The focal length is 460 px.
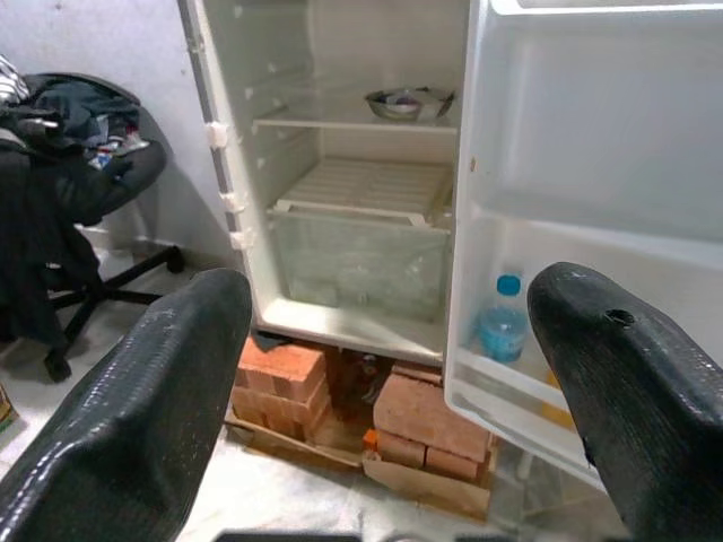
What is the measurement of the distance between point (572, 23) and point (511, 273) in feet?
0.976

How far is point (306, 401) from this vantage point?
2.947ft

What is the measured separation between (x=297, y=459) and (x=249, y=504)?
0.402ft

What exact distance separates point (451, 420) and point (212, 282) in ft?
2.482

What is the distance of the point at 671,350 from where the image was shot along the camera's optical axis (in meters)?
0.066

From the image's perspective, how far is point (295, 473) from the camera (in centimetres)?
91.1

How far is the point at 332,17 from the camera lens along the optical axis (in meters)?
0.894

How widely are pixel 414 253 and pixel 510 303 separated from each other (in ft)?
0.865

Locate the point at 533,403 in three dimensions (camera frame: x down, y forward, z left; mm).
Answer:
(171, 583, -214)

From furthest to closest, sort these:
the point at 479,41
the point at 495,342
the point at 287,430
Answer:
the point at 287,430 > the point at 495,342 > the point at 479,41

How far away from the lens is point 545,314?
0.095m

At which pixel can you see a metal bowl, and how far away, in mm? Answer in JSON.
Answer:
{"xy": [408, 108], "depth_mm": 731}

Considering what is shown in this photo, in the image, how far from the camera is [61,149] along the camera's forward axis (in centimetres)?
96.3

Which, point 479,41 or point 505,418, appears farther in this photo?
point 505,418

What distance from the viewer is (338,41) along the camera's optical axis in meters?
0.914

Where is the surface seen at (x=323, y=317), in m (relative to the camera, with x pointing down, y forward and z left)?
(0.099, 0.939, 0.086)

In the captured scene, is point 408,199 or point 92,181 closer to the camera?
point 408,199

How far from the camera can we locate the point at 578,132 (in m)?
0.476
